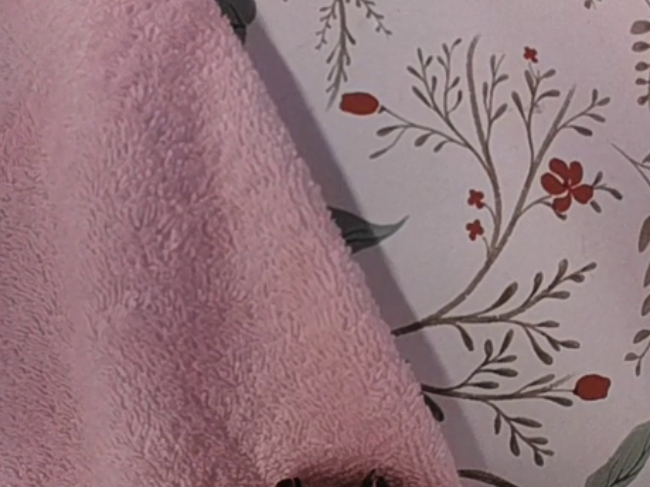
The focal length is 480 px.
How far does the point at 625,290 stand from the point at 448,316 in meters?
0.045

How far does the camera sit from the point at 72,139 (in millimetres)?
95

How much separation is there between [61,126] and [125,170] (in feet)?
0.070

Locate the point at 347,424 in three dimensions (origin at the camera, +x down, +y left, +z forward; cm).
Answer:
(3.5, -0.4, 9.0)

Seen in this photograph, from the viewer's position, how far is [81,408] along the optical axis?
3.58 inches

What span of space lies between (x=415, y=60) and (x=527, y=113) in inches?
1.13

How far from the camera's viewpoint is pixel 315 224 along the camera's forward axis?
0.096 metres

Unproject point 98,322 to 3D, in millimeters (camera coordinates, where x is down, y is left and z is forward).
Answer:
(16, 47, 91)

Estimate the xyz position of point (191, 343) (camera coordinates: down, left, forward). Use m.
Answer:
(0.020, 0.026, 0.091)

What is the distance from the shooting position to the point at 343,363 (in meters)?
0.092

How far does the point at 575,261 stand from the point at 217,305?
0.258 feet

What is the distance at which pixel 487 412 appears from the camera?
0.097 meters

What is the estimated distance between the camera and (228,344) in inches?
3.61

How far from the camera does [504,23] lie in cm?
10.5

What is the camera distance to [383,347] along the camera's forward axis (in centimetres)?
9.3

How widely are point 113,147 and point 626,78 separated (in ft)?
0.408

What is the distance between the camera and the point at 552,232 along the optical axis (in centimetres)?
10.0

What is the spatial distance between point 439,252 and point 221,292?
0.046m
